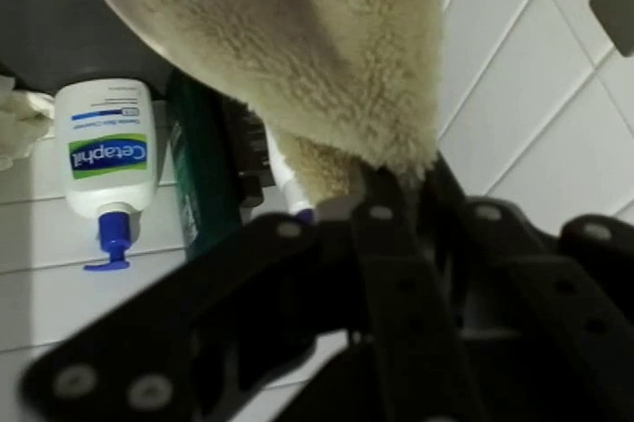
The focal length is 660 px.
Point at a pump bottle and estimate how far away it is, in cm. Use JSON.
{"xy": [109, 147], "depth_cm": 67.1}
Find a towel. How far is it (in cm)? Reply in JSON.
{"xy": [370, 2], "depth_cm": 13.4}
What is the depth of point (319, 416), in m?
0.08
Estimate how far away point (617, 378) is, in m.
0.08
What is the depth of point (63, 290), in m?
0.64
